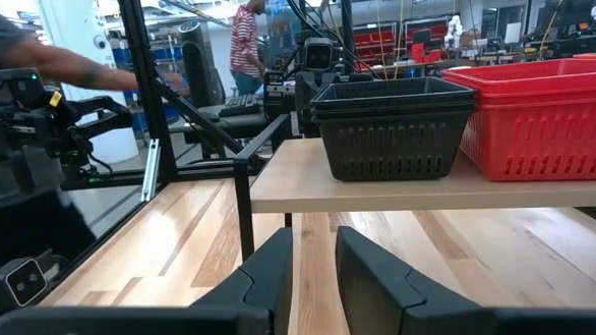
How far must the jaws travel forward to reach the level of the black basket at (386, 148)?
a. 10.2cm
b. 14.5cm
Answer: b. 14.5cm
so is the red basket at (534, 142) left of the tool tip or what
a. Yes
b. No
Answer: b. No
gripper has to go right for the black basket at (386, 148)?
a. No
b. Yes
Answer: b. Yes
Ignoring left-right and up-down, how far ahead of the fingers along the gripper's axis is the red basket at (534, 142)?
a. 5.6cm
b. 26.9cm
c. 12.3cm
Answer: c. 12.3cm
